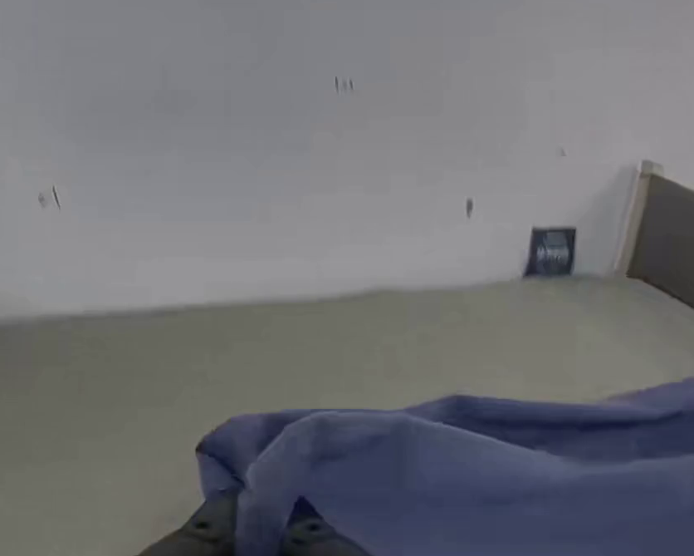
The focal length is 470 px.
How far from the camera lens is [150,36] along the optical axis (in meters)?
0.784

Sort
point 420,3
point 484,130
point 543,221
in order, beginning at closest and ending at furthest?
point 420,3
point 484,130
point 543,221

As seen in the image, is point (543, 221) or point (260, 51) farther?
point (543, 221)

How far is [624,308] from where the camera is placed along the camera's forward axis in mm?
1112

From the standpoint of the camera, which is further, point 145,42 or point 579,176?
point 579,176

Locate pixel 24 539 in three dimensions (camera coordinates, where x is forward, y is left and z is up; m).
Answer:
(0.423, 0.385, -0.326)

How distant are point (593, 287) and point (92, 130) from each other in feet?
4.254

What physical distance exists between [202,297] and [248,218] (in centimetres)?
21.7

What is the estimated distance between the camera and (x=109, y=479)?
54.1 cm

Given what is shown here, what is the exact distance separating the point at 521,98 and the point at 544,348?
590 mm

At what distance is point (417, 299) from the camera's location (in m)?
1.101

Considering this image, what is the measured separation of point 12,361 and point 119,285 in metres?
0.301

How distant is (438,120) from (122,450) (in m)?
0.919

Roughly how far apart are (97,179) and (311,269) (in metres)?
0.520

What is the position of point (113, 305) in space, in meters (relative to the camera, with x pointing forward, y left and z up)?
(0.984, 0.532, -0.060)

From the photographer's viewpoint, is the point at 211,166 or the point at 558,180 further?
the point at 558,180

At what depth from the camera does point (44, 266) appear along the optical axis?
897mm

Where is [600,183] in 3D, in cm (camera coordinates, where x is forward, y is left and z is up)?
(124.3, -74.1, 27.5)

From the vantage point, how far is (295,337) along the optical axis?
0.918m

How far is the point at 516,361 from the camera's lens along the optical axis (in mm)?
884

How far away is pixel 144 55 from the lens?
0.796 meters

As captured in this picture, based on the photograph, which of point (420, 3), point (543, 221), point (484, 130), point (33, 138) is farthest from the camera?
point (543, 221)

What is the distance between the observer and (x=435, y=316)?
103.0 cm
